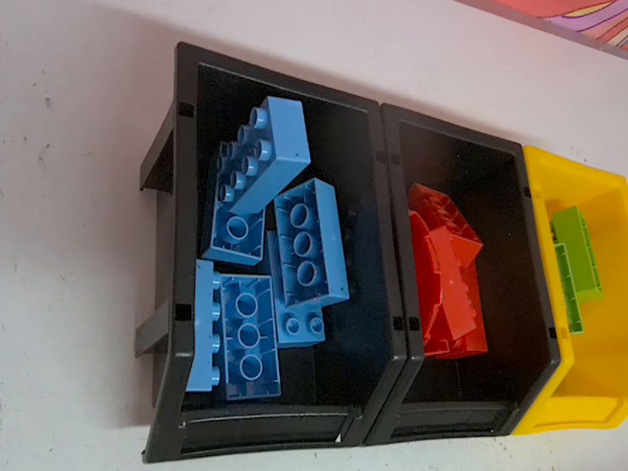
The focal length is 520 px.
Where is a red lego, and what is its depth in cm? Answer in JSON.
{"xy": [448, 244], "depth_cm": 31.3}
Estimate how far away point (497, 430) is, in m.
0.336
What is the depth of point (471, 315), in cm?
33.4
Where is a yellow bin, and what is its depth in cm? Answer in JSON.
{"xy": [614, 361], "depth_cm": 41.1}
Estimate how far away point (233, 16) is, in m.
0.372
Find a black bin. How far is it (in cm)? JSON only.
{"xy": [340, 377], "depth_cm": 29.5}
